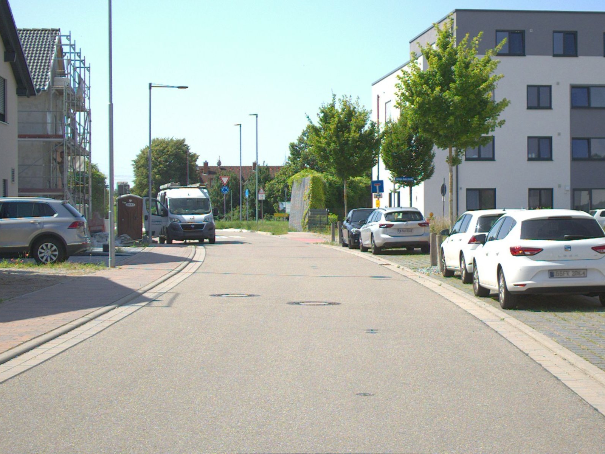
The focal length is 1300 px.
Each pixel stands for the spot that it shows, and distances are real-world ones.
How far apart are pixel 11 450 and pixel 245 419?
1.93 meters

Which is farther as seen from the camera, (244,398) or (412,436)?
(244,398)

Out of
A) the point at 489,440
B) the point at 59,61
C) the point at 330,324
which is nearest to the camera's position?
the point at 489,440

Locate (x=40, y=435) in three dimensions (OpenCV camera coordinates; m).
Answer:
(-1.72, 1.36, 8.54)

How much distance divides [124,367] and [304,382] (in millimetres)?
1864

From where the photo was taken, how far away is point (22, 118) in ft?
136

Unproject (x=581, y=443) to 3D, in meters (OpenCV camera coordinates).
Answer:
(1.83, 1.42, 8.50)

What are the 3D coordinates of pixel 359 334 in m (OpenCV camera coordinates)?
(0.69, 1.28, 15.51)

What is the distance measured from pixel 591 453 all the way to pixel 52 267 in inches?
854

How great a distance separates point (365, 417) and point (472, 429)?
0.89 meters

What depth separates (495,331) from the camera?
16.2m

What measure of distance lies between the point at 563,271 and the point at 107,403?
9.96 metres

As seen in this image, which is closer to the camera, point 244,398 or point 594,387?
point 244,398

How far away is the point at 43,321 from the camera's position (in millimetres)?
16096

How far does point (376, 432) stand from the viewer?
8.84 metres

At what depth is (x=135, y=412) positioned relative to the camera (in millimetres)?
9501

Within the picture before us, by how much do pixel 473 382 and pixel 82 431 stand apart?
403 centimetres

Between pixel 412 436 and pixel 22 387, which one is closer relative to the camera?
pixel 412 436

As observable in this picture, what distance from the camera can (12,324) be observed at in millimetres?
15616

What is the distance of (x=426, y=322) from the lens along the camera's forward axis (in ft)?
56.4

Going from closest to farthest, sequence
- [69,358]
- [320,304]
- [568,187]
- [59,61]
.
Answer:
[69,358] → [320,304] → [59,61] → [568,187]

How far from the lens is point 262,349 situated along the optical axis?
1383cm

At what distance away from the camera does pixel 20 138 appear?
1625 inches
